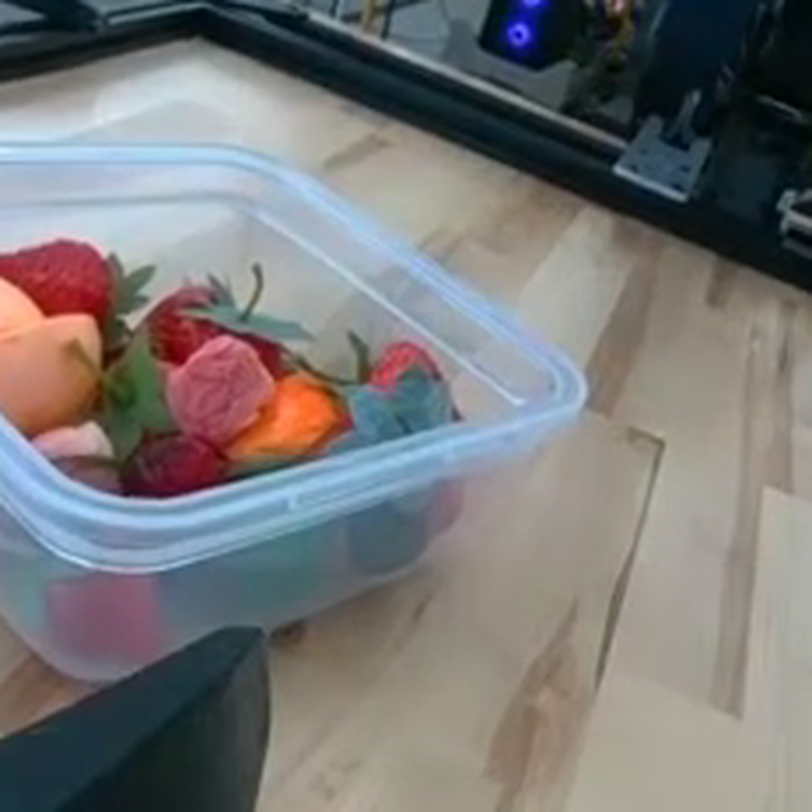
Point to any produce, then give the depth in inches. x=180, y=393, 12.3 inches
